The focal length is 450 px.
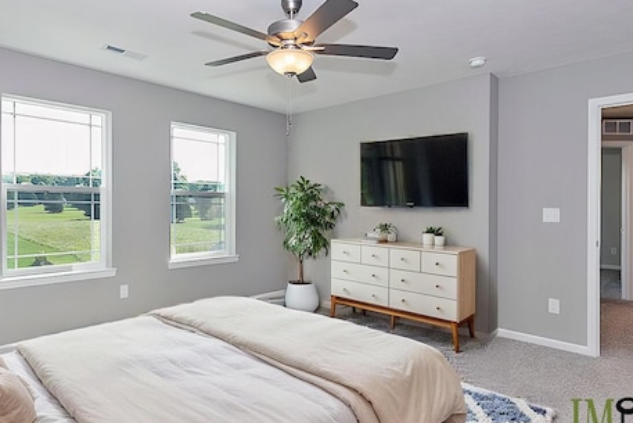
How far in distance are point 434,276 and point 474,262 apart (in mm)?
473

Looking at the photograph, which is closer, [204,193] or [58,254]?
[58,254]

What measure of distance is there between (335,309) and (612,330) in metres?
2.72

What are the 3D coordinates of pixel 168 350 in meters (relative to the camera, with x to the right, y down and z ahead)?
(-0.71, 0.66, 2.11)

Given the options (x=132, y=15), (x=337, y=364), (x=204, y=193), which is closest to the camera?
(x=337, y=364)

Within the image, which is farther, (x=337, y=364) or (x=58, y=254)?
(x=58, y=254)

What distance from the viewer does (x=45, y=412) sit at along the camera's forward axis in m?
1.54

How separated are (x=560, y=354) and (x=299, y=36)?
3.44m

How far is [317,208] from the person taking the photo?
535 cm

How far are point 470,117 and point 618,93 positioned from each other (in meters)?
1.15

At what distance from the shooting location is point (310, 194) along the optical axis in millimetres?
5324

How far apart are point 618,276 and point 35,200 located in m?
8.04

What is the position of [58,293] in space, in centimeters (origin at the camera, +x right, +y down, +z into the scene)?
(-225, 71, 379)

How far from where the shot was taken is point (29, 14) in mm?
2757

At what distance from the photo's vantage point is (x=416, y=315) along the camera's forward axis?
4281 millimetres

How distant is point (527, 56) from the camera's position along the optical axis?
379 centimetres

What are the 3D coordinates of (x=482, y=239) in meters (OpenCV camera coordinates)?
(1.56, 0.26, 4.36)

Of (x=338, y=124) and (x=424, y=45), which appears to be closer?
(x=424, y=45)

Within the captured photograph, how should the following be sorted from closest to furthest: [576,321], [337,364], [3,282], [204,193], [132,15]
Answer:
[337,364], [132,15], [3,282], [576,321], [204,193]

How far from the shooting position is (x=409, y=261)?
4.29 meters

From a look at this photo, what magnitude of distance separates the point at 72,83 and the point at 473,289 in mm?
4065

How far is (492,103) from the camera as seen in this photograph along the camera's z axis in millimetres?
4310

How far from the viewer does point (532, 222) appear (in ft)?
14.1
